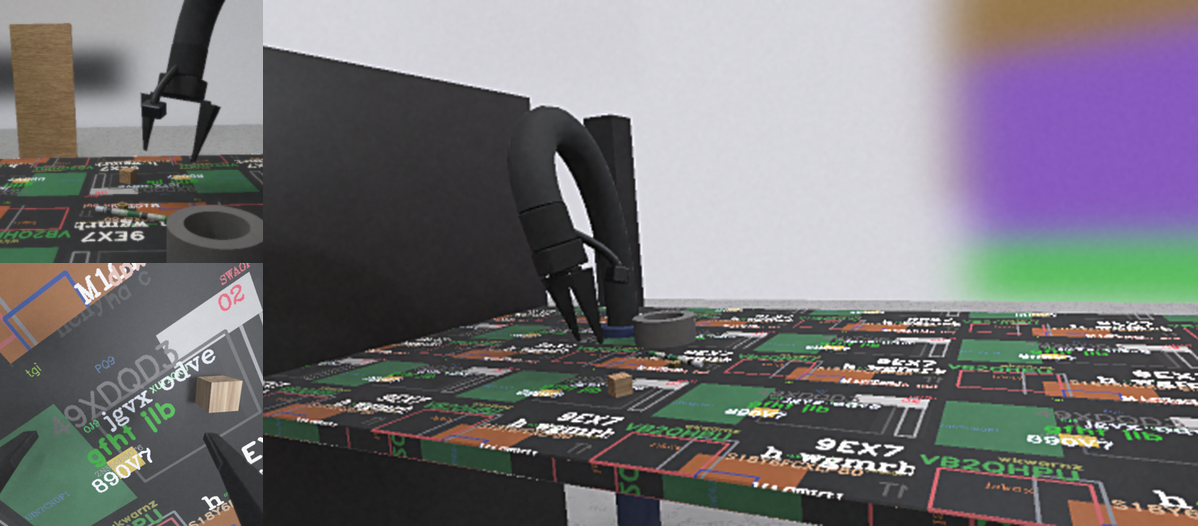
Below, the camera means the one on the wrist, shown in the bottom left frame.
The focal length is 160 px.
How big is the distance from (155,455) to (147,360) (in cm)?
9.9

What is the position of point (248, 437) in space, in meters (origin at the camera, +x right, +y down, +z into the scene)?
(0.126, 0.046, 0.167)

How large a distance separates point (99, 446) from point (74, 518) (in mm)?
97

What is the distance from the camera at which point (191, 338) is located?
136 millimetres

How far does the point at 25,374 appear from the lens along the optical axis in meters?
0.136

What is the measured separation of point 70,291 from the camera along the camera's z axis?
121 millimetres

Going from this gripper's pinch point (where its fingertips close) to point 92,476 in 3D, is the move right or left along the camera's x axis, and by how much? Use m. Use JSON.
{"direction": "left", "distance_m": 0.035}

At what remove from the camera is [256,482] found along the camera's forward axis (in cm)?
5.6

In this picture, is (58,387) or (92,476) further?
(92,476)

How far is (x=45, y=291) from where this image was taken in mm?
121

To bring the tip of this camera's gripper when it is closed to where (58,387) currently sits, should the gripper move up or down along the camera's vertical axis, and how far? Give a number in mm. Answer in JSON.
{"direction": "up", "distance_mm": 29}

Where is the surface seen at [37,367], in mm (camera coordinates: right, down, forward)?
(-77, -22, 135)

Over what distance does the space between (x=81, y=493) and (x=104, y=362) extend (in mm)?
142

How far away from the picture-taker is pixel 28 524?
18.1cm

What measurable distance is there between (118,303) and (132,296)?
0.040 ft

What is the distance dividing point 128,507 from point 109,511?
22 mm

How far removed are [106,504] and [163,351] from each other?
17.5 centimetres

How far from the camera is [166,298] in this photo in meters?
0.126

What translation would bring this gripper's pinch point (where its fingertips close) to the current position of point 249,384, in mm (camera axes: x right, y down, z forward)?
(121, -32, 61)

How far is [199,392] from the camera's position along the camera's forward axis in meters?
0.142

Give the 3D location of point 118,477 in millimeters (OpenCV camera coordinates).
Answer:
(-14, 89, 171)

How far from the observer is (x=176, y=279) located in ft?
0.403
